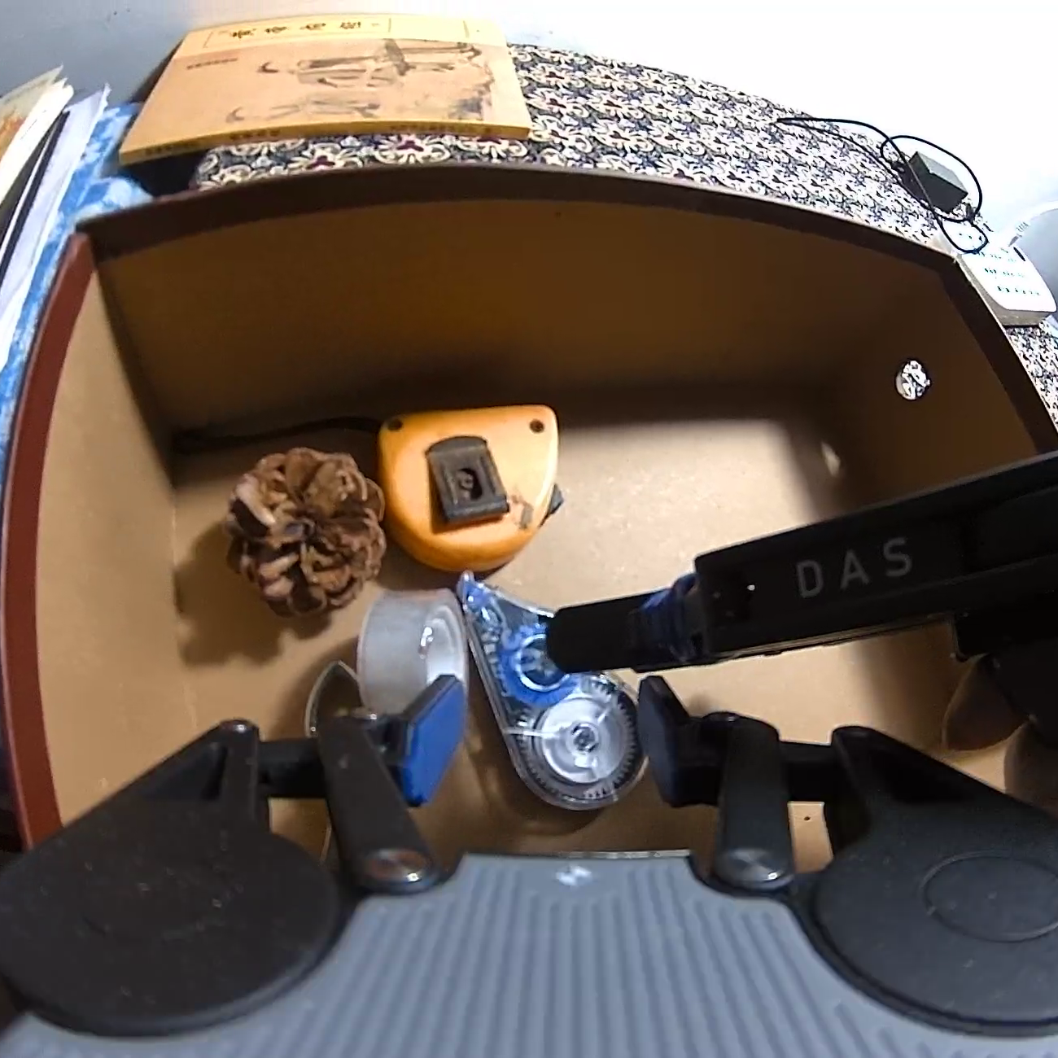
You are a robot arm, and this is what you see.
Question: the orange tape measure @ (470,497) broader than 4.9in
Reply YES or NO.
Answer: NO

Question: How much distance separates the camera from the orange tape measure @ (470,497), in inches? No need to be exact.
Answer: 8in

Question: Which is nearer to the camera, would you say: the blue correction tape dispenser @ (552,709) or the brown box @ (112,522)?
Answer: the brown box

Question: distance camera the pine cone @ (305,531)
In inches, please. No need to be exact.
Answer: 6in

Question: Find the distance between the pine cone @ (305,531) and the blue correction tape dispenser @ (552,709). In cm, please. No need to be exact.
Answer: 9cm

